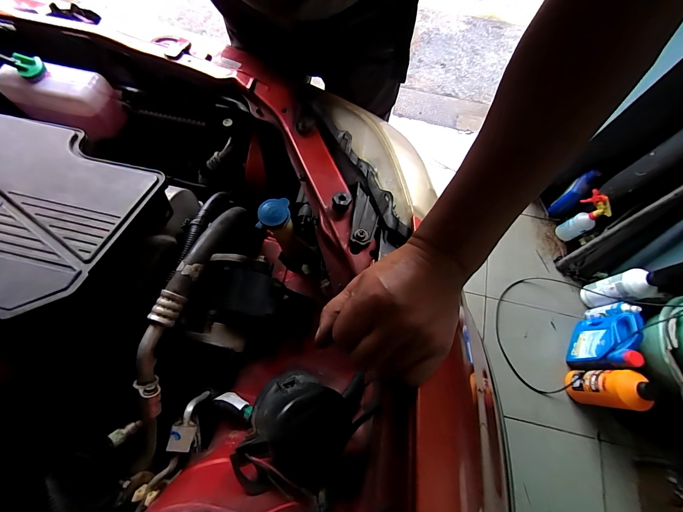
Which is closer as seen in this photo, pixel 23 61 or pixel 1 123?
pixel 1 123

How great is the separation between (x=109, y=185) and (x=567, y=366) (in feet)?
4.175

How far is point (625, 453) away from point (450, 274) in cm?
113.1

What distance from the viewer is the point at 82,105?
543 millimetres

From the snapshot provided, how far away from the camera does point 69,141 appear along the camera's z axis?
40.7 cm

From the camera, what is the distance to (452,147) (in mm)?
1393

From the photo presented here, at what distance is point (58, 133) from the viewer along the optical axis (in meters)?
0.414

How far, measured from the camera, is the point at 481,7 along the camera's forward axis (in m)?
1.659

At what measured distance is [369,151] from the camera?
1.463 feet

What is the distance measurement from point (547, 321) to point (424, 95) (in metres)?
1.130

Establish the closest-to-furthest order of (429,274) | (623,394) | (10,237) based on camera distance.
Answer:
1. (429,274)
2. (10,237)
3. (623,394)

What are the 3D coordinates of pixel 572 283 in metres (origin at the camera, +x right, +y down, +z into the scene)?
(0.816, 0.096, 1.090)

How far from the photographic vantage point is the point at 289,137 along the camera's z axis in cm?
48.3

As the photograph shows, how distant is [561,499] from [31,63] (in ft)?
5.345

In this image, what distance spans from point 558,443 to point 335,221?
1.091 metres

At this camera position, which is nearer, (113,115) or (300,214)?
(300,214)

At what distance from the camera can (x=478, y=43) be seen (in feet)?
5.199

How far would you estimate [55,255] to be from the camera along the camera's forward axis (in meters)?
0.307

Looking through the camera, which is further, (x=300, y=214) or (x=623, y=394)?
(x=623, y=394)

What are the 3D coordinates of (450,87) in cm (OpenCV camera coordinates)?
(52.5, -81.3, 148.5)

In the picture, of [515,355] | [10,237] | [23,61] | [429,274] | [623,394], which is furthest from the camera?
[515,355]

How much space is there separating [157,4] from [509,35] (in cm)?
199.4

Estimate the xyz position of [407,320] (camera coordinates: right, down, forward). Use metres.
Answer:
(0.046, 0.045, 0.216)
